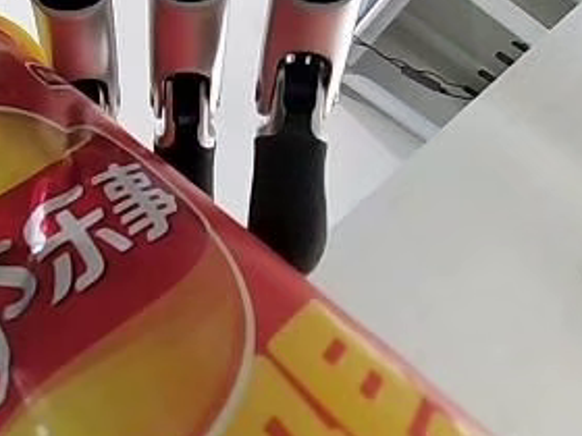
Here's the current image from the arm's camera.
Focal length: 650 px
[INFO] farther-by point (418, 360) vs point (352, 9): 23.6 centimeters
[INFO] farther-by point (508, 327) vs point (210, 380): 26.2 centimeters
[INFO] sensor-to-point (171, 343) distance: 7.8 centimeters
